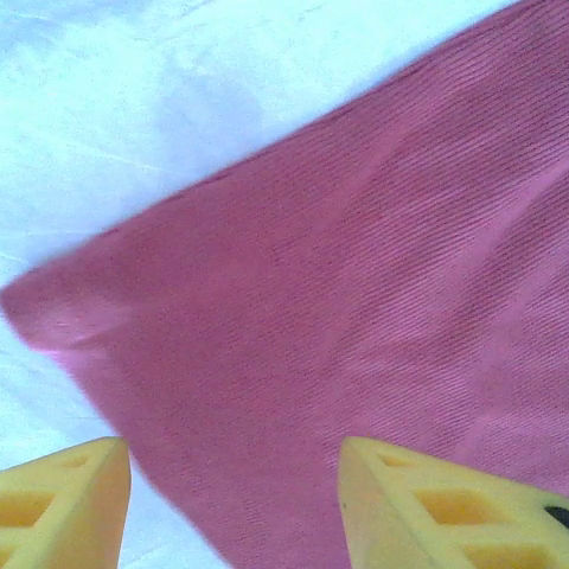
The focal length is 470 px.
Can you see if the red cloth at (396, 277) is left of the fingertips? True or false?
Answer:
False.
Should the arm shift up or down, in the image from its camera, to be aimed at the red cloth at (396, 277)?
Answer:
up
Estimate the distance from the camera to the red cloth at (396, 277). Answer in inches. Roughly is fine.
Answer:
6
